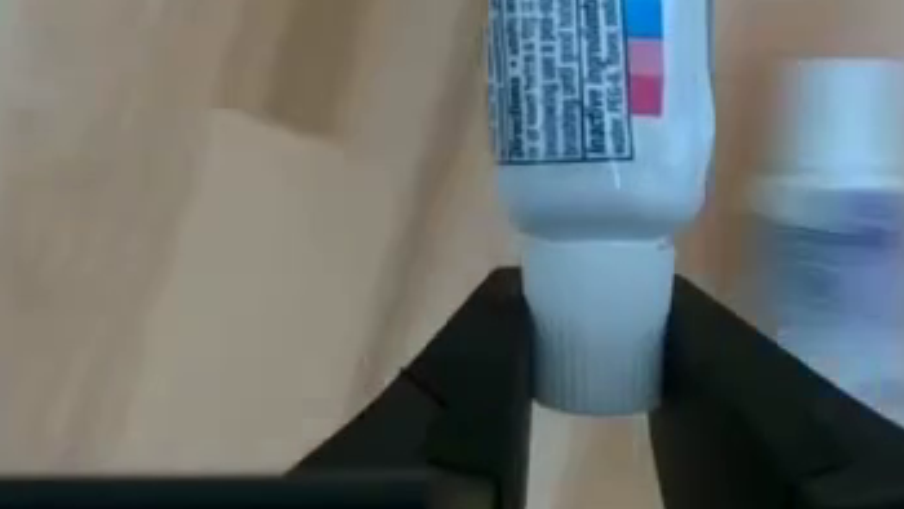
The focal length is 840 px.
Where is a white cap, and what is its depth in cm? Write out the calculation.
Pixel: (597, 280)
Endpoints: (595, 414), (598, 241)
Span in the image = √((598 − 595)² + (414 − 241)²) = 173 px
Real span ≈ 1.8 cm
Depth = focal length × real span / span in the image = 840 × 1.8 / 173 = 8.7 cm
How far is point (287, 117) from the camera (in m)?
0.170
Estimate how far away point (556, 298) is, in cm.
8.8
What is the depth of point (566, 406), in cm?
8.8
